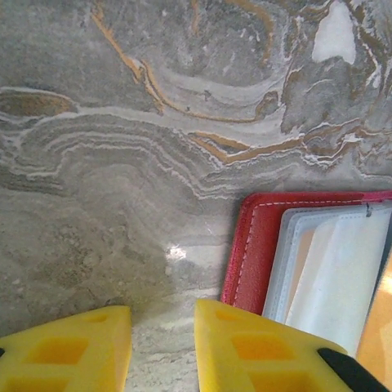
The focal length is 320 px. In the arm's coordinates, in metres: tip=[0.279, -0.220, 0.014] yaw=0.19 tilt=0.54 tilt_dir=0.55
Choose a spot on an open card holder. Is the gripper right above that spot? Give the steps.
Open card holder: pixel (251, 261)
Spot straight below the gripper: (155, 311)
Offset right in the picture: about 0.031 m
Offset up in the picture: about 0.012 m
Picture right, in the arm's axes = (cos(yaw), sin(yaw)) = (cos(0.19), sin(0.19)) = (0.982, 0.189)
Picture up, in the arm's axes = (-sin(yaw), cos(yaw)) = (-0.189, 0.982)
Move = offset right * picture right + offset up * picture up = 0.031 * (0.982, 0.189) + 0.012 * (-0.189, 0.982) = (0.028, 0.018) m
New position = tip + move = (0.279, -0.220) + (0.028, 0.018) = (0.307, -0.202) m
Length of the move = sqrt(0.028^2 + 0.018^2) = 0.033 m
Lined up (within 0.02 m)? 0.033 >= 0.02, so no
